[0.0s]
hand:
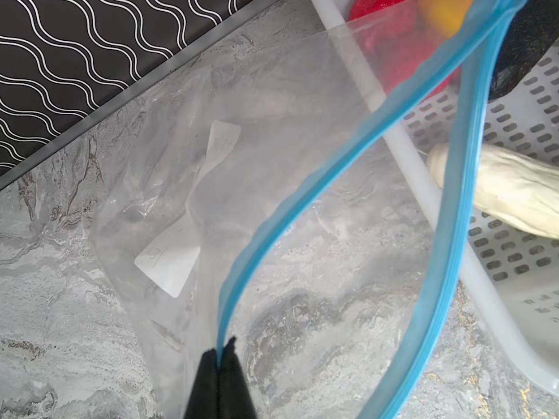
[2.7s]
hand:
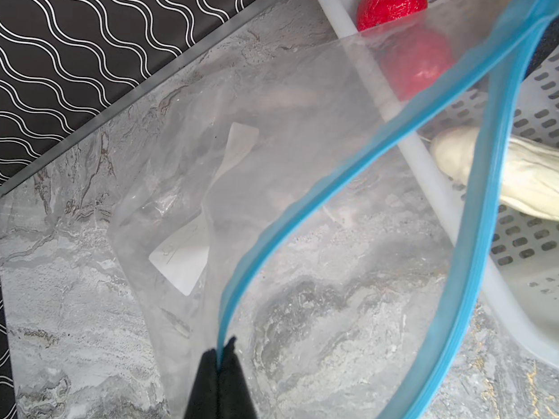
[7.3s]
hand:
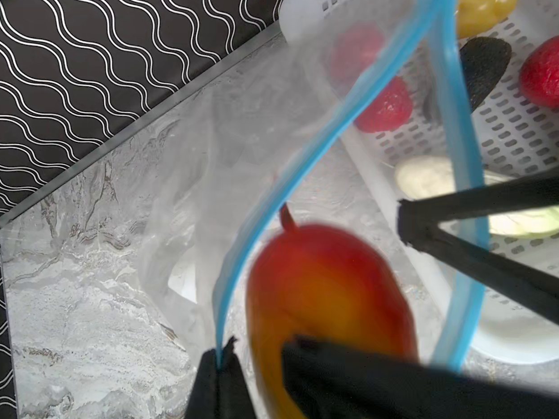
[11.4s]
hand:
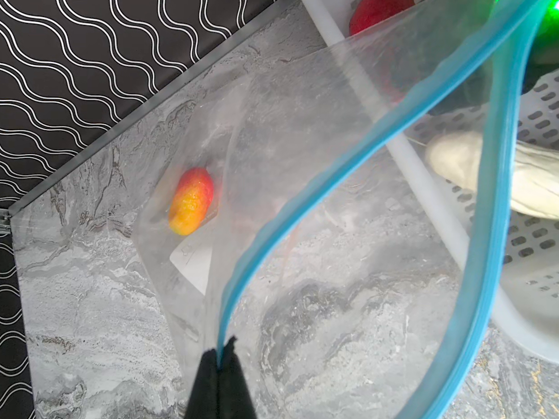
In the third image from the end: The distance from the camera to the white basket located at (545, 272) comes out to 0.285 metres.
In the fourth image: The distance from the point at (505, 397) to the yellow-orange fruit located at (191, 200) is 0.343 metres.
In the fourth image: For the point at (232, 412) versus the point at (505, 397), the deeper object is the point at (505, 397).
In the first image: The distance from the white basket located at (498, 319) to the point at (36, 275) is 0.507 metres.
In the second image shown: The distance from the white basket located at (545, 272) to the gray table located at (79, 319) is 0.501 metres.
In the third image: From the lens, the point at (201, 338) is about 0.370 metres away.
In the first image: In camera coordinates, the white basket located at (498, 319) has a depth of 0.202 metres.
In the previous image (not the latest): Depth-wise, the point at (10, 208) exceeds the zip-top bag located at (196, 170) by 0.084 metres.
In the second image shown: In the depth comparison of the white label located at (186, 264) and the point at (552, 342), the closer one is the point at (552, 342).
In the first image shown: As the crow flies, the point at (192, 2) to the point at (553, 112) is 0.382 metres.
